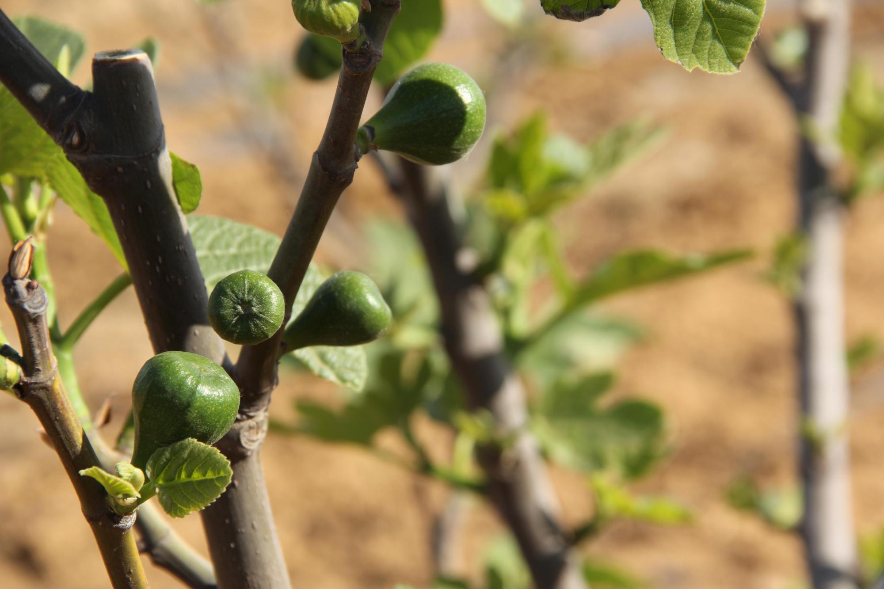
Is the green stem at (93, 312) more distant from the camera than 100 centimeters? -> No
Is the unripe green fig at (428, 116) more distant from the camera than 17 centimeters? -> Yes
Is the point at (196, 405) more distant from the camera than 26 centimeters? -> Yes
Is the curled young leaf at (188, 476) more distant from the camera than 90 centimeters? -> No
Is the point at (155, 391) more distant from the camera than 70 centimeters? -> No
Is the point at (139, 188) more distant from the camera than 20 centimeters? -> Yes
